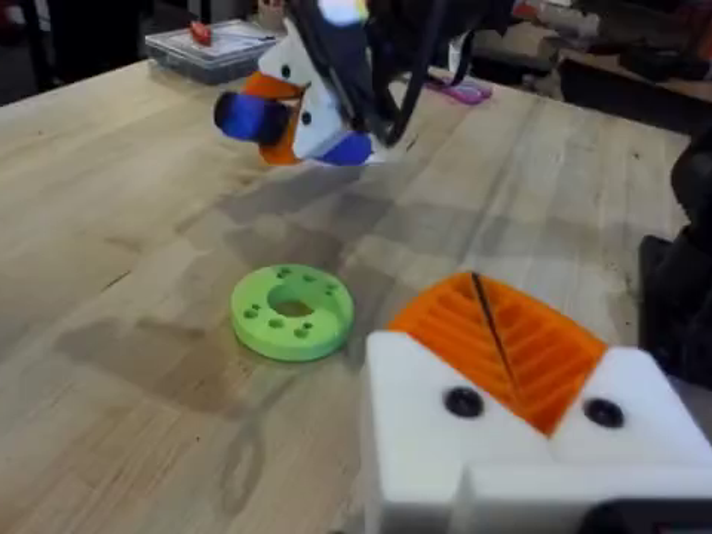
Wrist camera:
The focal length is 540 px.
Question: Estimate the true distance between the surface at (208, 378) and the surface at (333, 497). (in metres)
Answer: Close to 0.111 m.

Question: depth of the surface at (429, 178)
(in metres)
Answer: Somewhere near 0.615 m.

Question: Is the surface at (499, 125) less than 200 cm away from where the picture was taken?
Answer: yes

